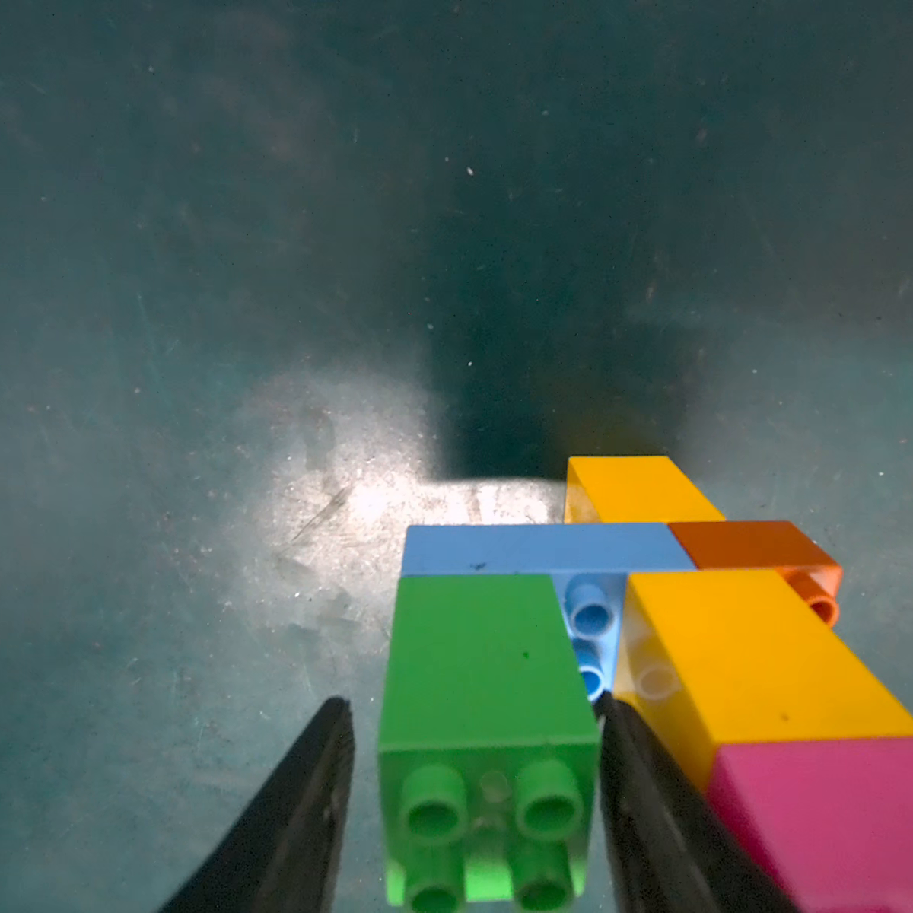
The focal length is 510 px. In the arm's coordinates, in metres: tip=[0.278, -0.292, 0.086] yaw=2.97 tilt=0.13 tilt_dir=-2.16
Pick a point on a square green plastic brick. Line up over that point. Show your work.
Square green plastic brick: pixel (489, 730)
Spot straight below the gripper: (476, 734)
Offset right in the picture ≈ 0.001 m
Offset up in the picture ≈ 0.018 m
Picture right, in the arm's axes = (cos(yaw), sin(yaw)) = (cos(2.97), sin(2.97)) = (-0.985, 0.171)
Picture up, in the arm's axes = (-sin(yaw), cos(yaw)) = (-0.171, -0.985)
Move = offset right * picture right + offset up * picture up = 0.001 * (-0.985, 0.171) + 0.018 * (-0.171, -0.985) = (-0.004, -0.018) m
Goal = tip + move = (0.278, -0.292) + (-0.004, -0.018) = (0.274, -0.310) m
Length of the move = sqrt((-0.004)^2 + (-0.018)^2) = 0.018 m
Lined up before the move (within 0.02 m)? 0.018 < 0.02, so yes
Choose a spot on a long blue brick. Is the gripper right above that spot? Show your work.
Long blue brick: pixel (590, 556)
Spot straight below the gripper: (476, 734)
Offset right in the picture ≈ 0.026 m
Offset up in the picture ≈ 0.022 m
Picture right, in the arm's axes = (cos(yaw), sin(yaw)) = (cos(2.97), sin(2.97)) = (-0.985, 0.171)
Picture up, in the arm's axes = (-sin(yaw), cos(yaw)) = (-0.171, -0.985)
Move = offset right * picture right + offset up * picture up = 0.026 * (-0.985, 0.171) + 0.022 * (-0.171, -0.985) = (-0.029, -0.017) m
Goal = tip + move = (0.278, -0.292) + (-0.029, -0.017) = (0.249, -0.309) m
Length of the move = sqrt((-0.029)^2 + (-0.017)^2) = 0.034 m
Lined up (within 0.02 m)? 0.034 >= 0.02, so no
